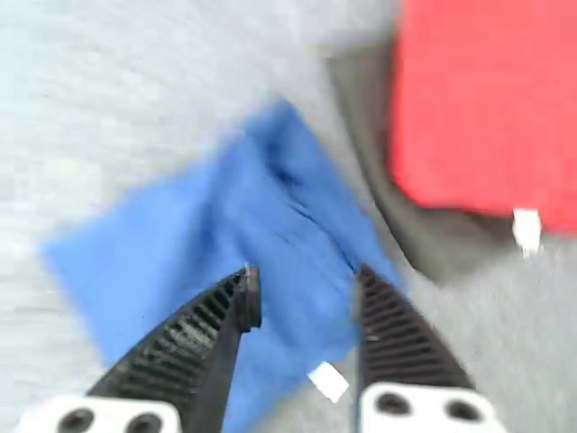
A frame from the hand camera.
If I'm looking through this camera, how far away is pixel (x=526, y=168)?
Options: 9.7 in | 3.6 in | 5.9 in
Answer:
9.7 in
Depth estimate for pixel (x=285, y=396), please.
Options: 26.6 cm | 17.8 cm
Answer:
26.6 cm
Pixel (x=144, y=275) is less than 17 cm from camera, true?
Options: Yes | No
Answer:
No
